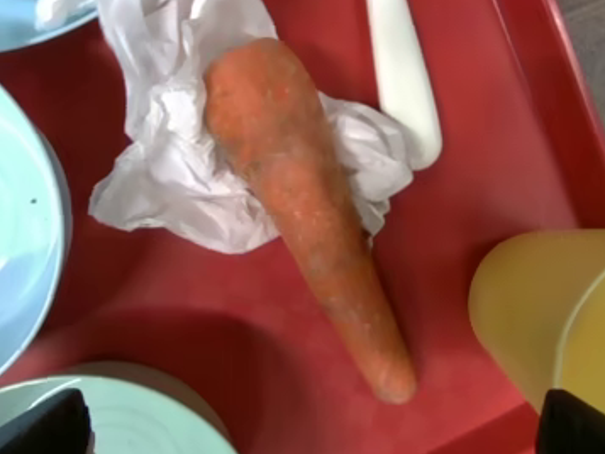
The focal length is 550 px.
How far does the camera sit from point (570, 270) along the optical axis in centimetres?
15.3

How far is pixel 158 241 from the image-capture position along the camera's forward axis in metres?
0.21

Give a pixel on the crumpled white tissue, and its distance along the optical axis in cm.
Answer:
(175, 87), 17.4 cm

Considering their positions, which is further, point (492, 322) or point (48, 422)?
point (492, 322)

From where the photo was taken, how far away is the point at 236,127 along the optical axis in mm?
177

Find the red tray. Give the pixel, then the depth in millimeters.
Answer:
(521, 138), 220 millimeters

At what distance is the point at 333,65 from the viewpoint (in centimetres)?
21.0

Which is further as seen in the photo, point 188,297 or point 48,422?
point 188,297

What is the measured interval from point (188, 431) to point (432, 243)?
0.12 m

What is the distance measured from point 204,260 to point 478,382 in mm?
125

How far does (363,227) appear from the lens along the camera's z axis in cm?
20.2

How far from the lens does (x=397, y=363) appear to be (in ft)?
0.68

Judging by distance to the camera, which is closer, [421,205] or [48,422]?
[48,422]

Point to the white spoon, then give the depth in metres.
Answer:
(395,34), 0.205 metres

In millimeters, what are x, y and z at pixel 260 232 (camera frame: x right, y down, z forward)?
(-15, 2, 201)

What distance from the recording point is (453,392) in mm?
230

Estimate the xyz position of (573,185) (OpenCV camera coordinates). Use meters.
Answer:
(0.111, -0.017, 0.222)

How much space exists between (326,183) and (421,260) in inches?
2.44

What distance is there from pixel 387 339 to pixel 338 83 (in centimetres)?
9.8

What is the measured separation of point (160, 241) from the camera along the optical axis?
0.695 ft

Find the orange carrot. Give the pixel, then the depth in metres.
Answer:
(310, 207), 0.184 metres
